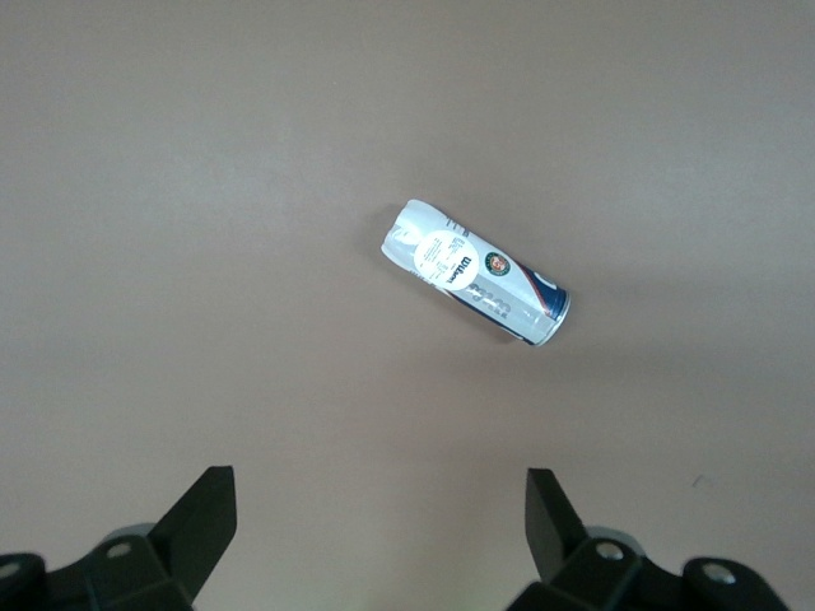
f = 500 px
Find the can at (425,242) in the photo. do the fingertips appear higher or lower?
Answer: Lower.
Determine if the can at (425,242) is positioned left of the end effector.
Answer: Nope.
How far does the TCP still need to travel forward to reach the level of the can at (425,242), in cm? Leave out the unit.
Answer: 37.5
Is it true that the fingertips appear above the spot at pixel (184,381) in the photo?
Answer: Nope.
